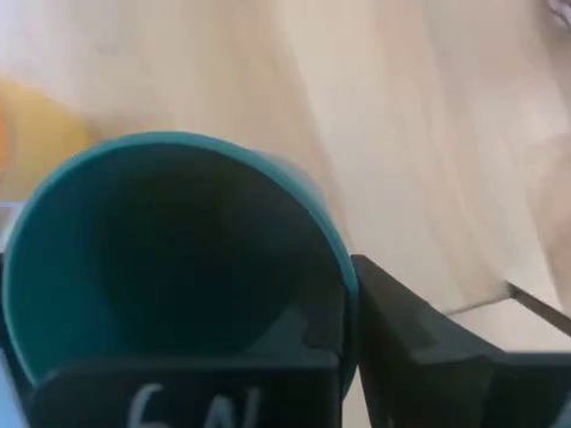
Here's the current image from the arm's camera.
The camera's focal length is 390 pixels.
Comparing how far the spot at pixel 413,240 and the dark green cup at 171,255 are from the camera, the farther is the spot at pixel 413,240.
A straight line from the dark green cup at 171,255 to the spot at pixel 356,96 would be 202 mm long.
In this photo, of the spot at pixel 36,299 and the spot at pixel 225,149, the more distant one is the spot at pixel 36,299.
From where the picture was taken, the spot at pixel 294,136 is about 297 mm away.
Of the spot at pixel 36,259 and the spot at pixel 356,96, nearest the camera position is the spot at pixel 36,259.
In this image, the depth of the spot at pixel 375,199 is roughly 292 mm.
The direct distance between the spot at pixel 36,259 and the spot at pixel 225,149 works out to 59 mm.
